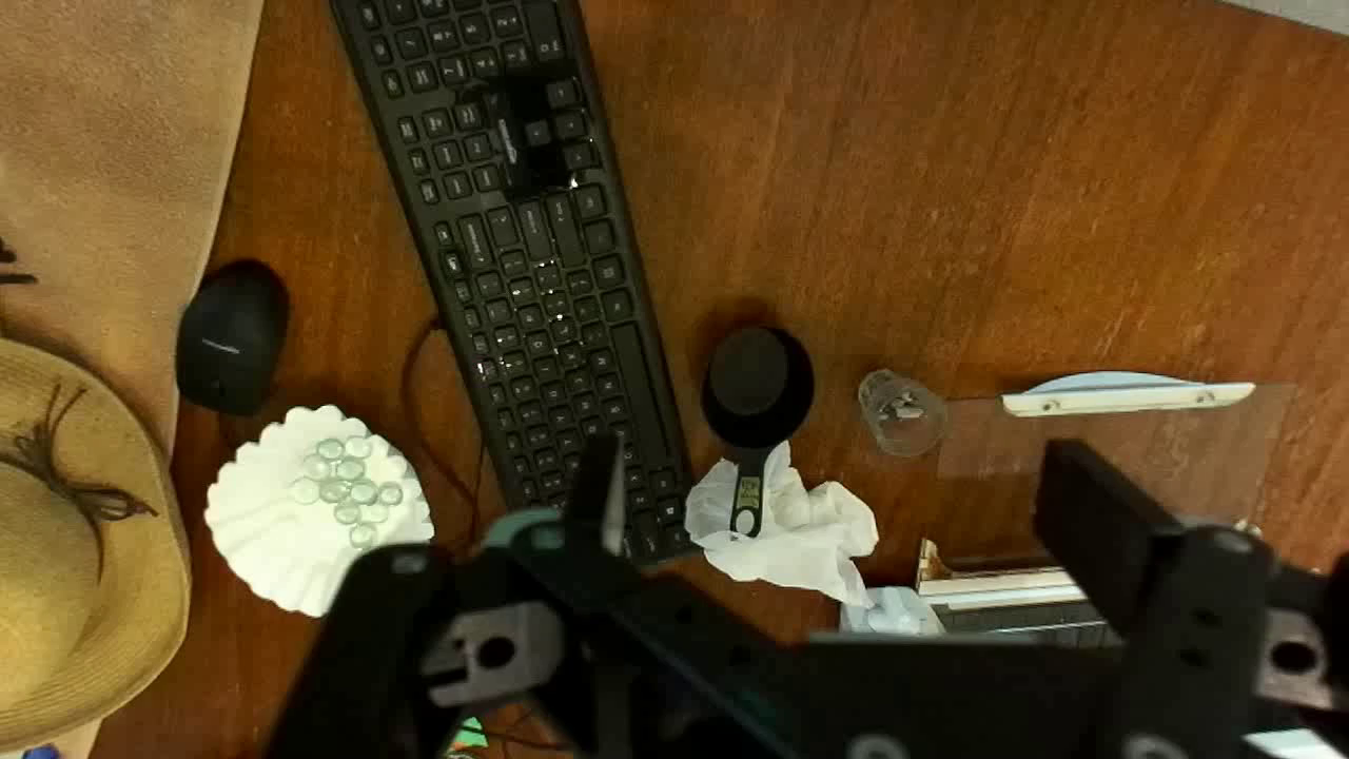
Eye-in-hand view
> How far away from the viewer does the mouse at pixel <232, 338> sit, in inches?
19.5 in.
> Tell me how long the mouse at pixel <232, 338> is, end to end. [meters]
0.105 m.
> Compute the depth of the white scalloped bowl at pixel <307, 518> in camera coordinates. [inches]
22.3 in.
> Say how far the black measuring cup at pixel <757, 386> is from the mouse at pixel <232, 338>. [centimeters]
35.2 cm.
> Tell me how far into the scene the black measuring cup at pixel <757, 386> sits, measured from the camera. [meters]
0.567 m.
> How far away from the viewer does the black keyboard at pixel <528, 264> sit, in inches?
19.8 in.
